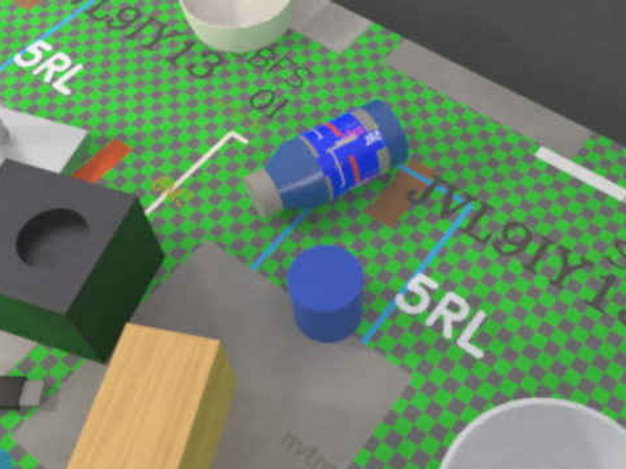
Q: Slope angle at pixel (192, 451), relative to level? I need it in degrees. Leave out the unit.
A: 90
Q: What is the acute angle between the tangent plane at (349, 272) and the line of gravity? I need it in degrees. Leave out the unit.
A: 90
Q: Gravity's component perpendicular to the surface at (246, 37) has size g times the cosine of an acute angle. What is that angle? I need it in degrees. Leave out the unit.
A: 82
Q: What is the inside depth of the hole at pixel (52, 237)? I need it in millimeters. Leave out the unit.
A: 11
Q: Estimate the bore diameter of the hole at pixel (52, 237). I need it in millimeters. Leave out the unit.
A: 40
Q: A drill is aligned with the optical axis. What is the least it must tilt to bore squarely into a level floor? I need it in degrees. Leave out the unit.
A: 33
